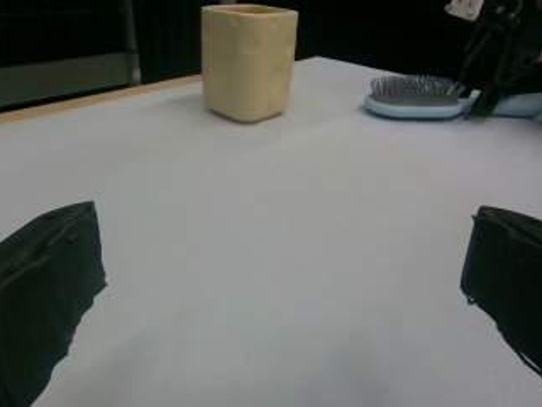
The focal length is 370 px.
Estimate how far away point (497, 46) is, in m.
0.43
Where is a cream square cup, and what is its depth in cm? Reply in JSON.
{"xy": [248, 36], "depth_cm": 36.1}
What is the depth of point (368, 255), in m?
0.23
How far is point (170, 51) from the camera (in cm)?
201.5
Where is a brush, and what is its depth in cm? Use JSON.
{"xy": [407, 97], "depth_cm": 45.0}
